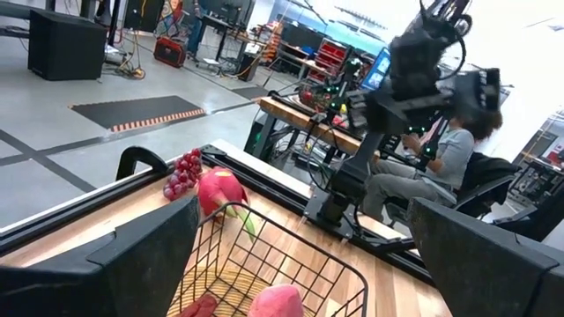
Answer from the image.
Measured from the camera, the farther of point (163, 118) and point (290, 113) is point (163, 118).
The distance from point (321, 209) to point (290, 113) is 1.0 m.
Out of point (68, 31) and point (321, 209), closest to the camera is point (321, 209).
Point (171, 292) and point (194, 99) differ in depth, and the closer of them is point (171, 292).
As the crow flies, point (68, 31) to point (194, 99) is 1.4 m.
Relative to the camera, point (542, 44) sits at a depth of 3.9 m.
